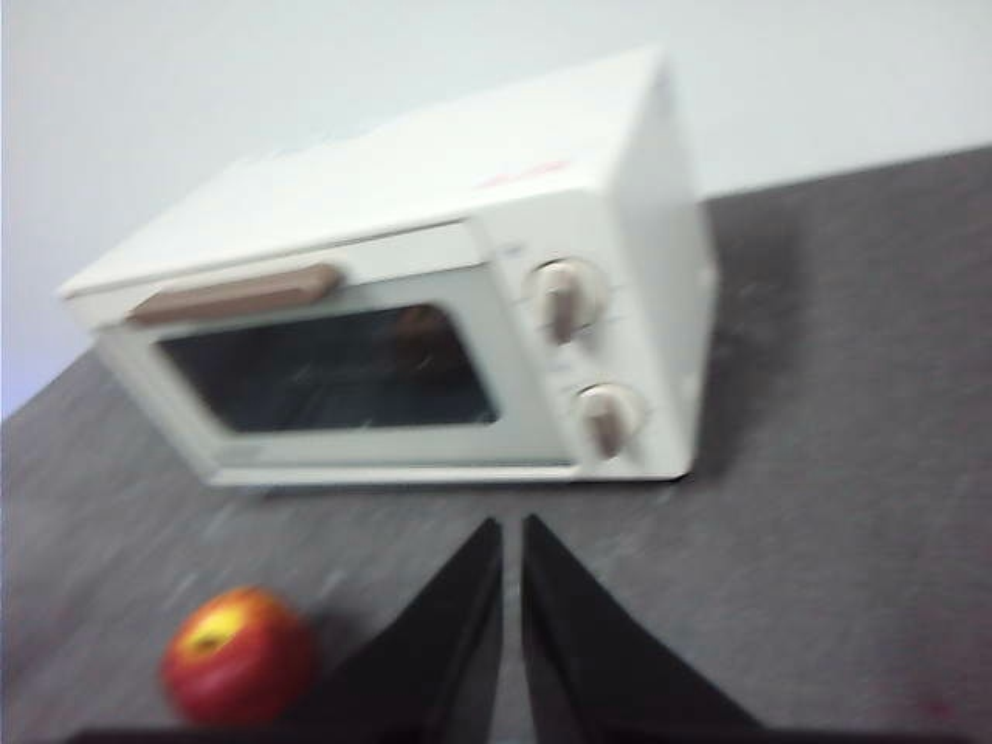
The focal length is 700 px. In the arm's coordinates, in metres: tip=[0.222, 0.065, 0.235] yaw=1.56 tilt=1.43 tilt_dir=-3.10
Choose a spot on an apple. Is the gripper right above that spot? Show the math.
Apple: pixel (239, 659)
Spot straight below the gripper: below the image
Gap right in the image: about -0.194 m
Gap up in the image: about 0.136 m
Image right, in the arm's axes = (cos(yaw), sin(yaw)) = (cos(1.56), sin(1.56)) = (0.011, 1.000)
Image up, in the arm's axes = (-sin(yaw), cos(yaw)) = (-1.000, 0.011)
Move = gap right * image right + gap up * image up = -0.194 * (0.011, 1.000) + 0.136 * (-1.000, 0.011) = (-0.138, -0.193) m
Goal = tip + move = (0.222, 0.065) + (-0.138, -0.193) = (0.084, -0.128) m
Distance to move = sqrt((-0.138)^2 + (-0.193)^2) = 0.237 m
Lined up (within 0.02 m)? 0.237 >= 0.02, so no
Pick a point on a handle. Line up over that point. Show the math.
Handle: pixel (298, 287)
Spot straight below the gripper: below the image
Gap right in the image: about -0.111 m
Gap up in the image: about 0.222 m
Image right, in the arm's axes = (cos(yaw), sin(yaw)) = (cos(1.56), sin(1.56)) = (0.011, 1.000)
Image up, in the arm's axes = (-sin(yaw), cos(yaw)) = (-1.000, 0.011)
Move = gap right * image right + gap up * image up = -0.111 * (0.011, 1.000) + 0.222 * (-1.000, 0.011) = (-0.223, -0.109) m
Goal = tip + move = (0.222, 0.065) + (-0.223, -0.109) = (-0.001, -0.044) m
Distance to move = sqrt((-0.223)^2 + (-0.109)^2) = 0.248 m
Already lined up (within 0.02 m)? 0.248 >= 0.02, so no
